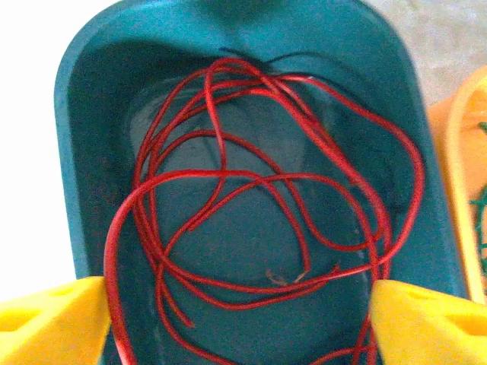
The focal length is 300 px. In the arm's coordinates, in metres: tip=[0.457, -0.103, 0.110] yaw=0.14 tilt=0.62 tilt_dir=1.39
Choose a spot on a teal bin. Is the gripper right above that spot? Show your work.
Teal bin: pixel (71, 152)
Going straight down, the gripper lands at: (208, 260)
Gap right in the picture: about -0.061 m
Gap up in the picture: about 0.049 m
Picture right, in the arm's axes = (cos(yaw), sin(yaw)) = (cos(0.14), sin(0.14)) = (0.990, 0.140)
Picture up, in the arm's axes = (-sin(yaw), cos(yaw)) = (-0.140, 0.990)
Move = gap right * picture right + gap up * picture up = -0.061 * (0.990, 0.140) + 0.049 * (-0.140, 0.990) = (-0.067, 0.040) m
New position = tip + move = (0.457, -0.103) + (-0.067, 0.040) = (0.390, -0.063) m
Length of the move = sqrt((-0.067)^2 + 0.040^2) = 0.078 m
Lined up (within 0.02 m)? 0.078 >= 0.02, so no
